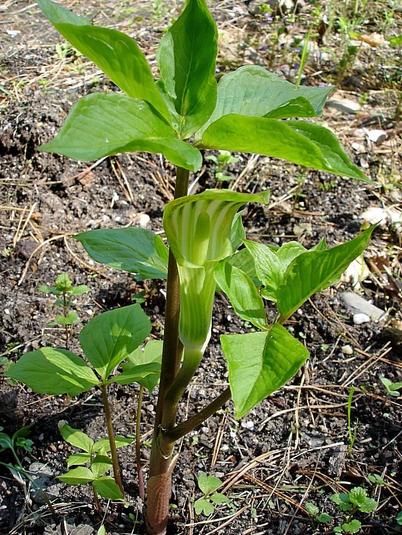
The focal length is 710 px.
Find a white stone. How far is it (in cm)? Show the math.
Location: (361, 305)
Endpoints: (340, 294), (381, 316)
Size in the image = √((381 - 340)² + (316 - 294)²) = 47 px
True size ≈ 4.7 cm
Depth = focal length × true size / size in the image = 710 × 4.7 / 47 = 71.0 cm
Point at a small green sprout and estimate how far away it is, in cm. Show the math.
Location: (65, 300)
Endpoints: (62, 273), (67, 348)
Size in the image = √((67 - 62)² + (348 - 273)²) = 75 px
True size ≈ 6.6 cm
Depth = focal length × true size / size in the image = 710 × 6.6 / 75 = 62.5 cm
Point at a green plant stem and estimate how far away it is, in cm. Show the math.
Location: (169, 338)
Endpoints: (158, 473), (184, 169)
Size in the image = √((184 - 158)² + (473 - 169)²) = 305 px
True size ≈ 18.2 cm
Depth = focal length × true size / size in the image = 710 × 18.2 / 305 = 42.4 cm
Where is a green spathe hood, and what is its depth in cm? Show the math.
Location: (200, 253)
Endpoints: (187, 350), (210, 189)
Size in the image = √((210 - 187)² + (350 - 189)²) = 163 px
True size ≈ 8.7 cm
Depth = focal length × true size / size in the image = 710 × 8.7 / 163 = 37.9 cm
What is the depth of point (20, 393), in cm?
59.4
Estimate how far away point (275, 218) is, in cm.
81.1
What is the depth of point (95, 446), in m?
0.50
